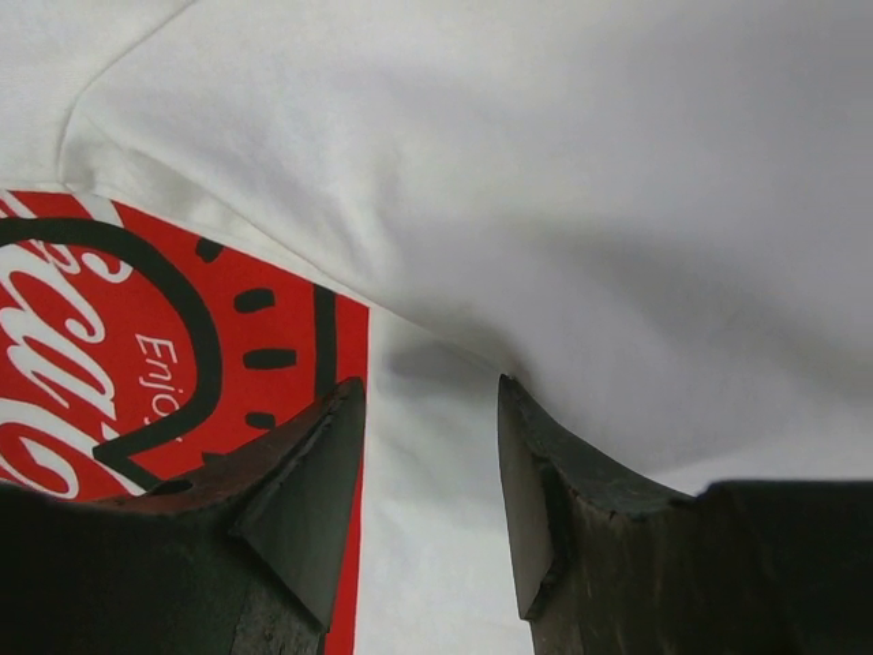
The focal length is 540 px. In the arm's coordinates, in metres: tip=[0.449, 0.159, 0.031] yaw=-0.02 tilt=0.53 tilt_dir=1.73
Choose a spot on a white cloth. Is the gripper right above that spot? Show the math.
White cloth: pixel (610, 198)
Where the gripper would land: (435, 370)
Gap right in the image ≈ 0.047 m
Gap up in the image ≈ 0.052 m
Image right, in the arm's axes = (cos(yaw), sin(yaw)) = (cos(-0.02), sin(-0.02)) = (1.000, -0.020)
Image up, in the arm's axes = (-sin(yaw), cos(yaw)) = (0.020, 1.000)
Move = gap right * image right + gap up * image up = 0.047 * (1.000, -0.020) + 0.052 * (0.020, 1.000) = (0.048, 0.051) m
New position = tip + move = (0.449, 0.159) + (0.048, 0.051) = (0.497, 0.210) m
Distance to move = sqrt(0.048^2 + 0.051^2) = 0.070 m
Lined up (within 0.02 m)? 0.070 >= 0.02, so no
